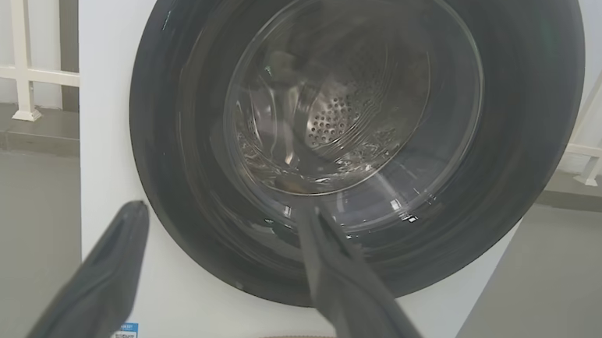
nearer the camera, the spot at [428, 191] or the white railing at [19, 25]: spot at [428, 191]
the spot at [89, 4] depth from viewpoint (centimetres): 30.9
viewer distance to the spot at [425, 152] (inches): 20.2
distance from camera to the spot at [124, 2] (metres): 0.317
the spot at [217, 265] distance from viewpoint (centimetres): 44.1
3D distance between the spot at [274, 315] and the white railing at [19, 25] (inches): 36.4
